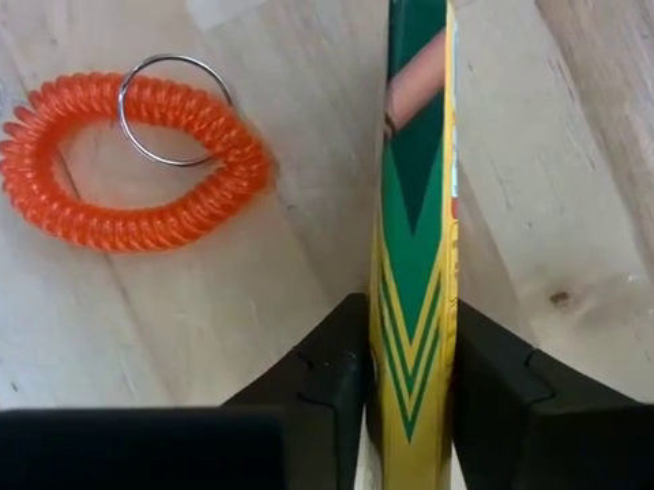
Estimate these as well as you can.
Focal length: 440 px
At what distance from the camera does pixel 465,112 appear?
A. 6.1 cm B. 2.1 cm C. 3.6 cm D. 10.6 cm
D
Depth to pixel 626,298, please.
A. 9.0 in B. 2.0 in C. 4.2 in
C
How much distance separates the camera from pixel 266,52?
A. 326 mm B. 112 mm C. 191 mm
B
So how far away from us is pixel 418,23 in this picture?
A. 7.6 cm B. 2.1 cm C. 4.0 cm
A
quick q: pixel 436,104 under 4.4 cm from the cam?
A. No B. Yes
A
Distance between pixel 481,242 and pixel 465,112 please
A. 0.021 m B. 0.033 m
B
